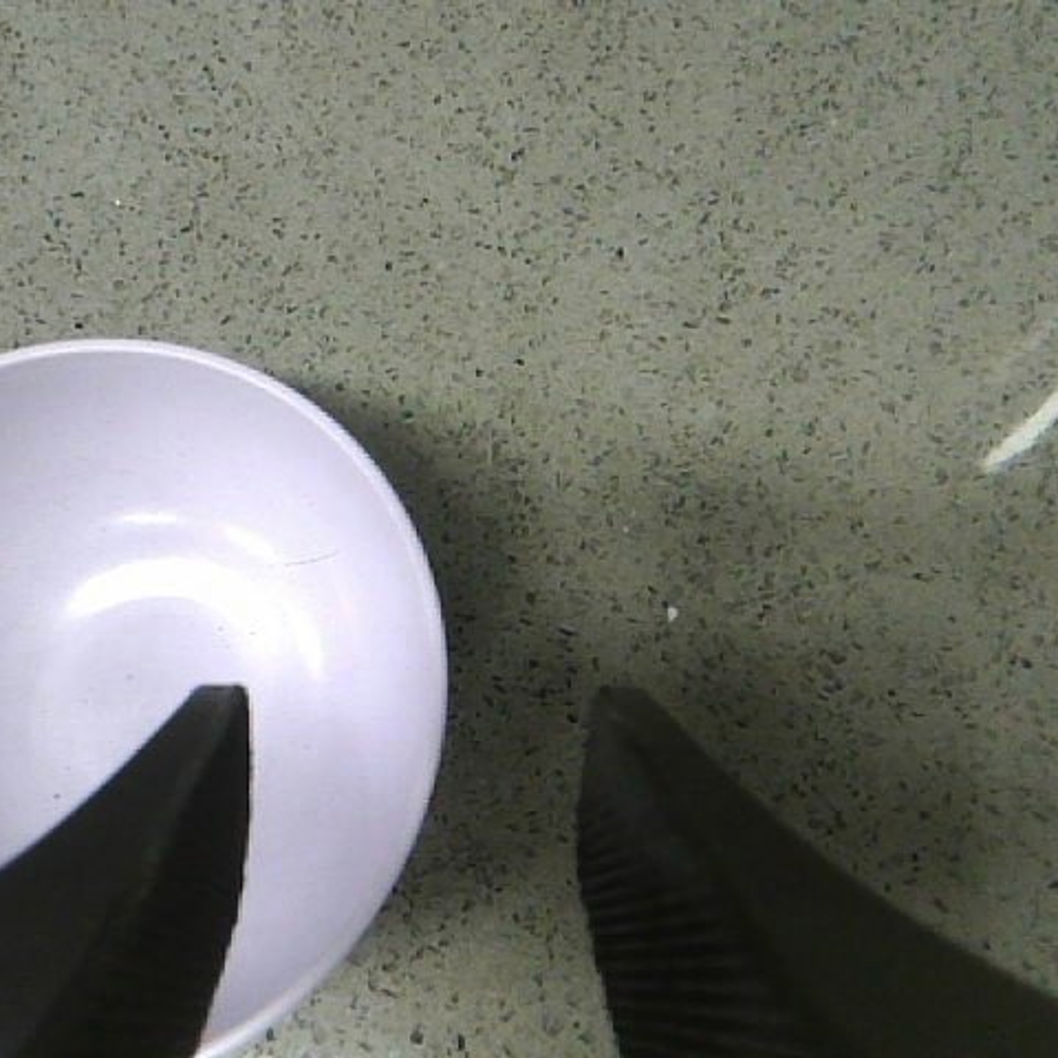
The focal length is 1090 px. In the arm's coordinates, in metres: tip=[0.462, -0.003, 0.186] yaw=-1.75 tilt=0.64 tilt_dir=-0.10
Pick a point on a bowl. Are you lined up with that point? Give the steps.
Bowl: at (51, 662)
Going straight down, the gripper lands at: (438, 778)
Offset right in the image ≈ -0.087 m
Offset up in the image ≈ 0.025 m
Image right, in the arm's axes = (cos(yaw), sin(yaw)) = (cos(-1.75), sin(-1.75)) = (-0.178, -0.984)
Image up, in the arm's axes = (-sin(yaw), cos(yaw)) = (0.984, -0.178)
Move = offset right · image right + offset up · image up = -0.087 · (-0.178, -0.984) + 0.025 · (0.984, -0.178) = (0.040, 0.081) m
Goal = tip + move = (0.462, -0.003) + (0.040, 0.081) = (0.502, 0.078) m
Distance to move = √(0.040² + 0.081²) = 0.090 m
Lined up (within 0.02 m)? 0.090 ≥ 0.02, so no
